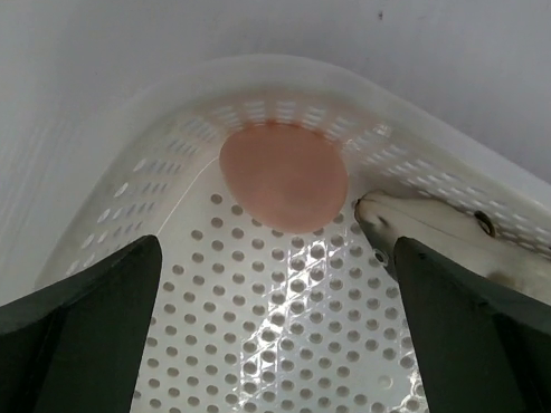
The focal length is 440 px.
the white basket near column 296, row 74 range from camera:
19.2 cm
